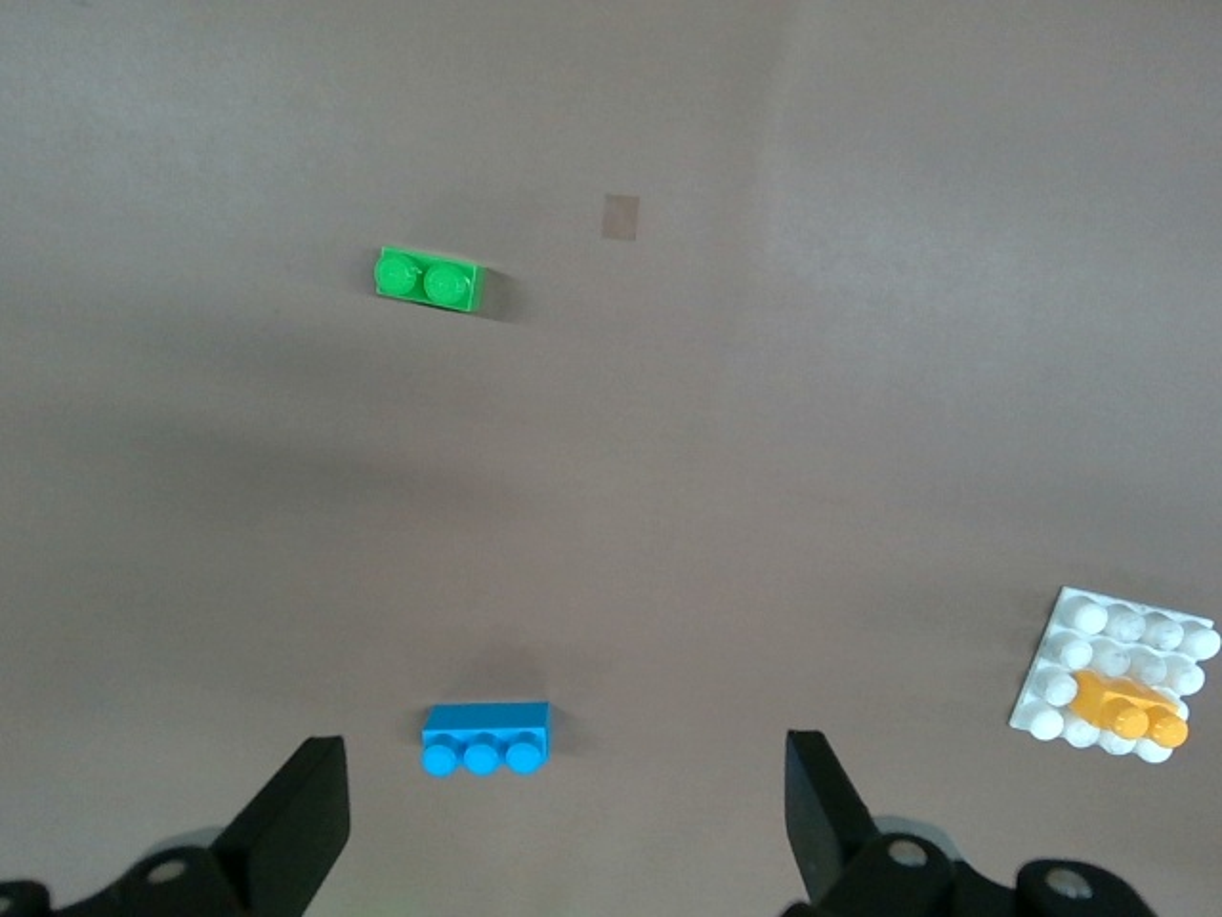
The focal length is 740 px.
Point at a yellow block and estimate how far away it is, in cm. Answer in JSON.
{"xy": [1125, 709], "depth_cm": 56.4}
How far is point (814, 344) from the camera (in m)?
0.537
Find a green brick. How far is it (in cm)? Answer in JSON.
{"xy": [428, 279], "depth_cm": 48.0}
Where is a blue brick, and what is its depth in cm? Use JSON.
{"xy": [485, 738], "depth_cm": 57.5}
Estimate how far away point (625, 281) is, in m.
0.524
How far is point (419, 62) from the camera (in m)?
0.487
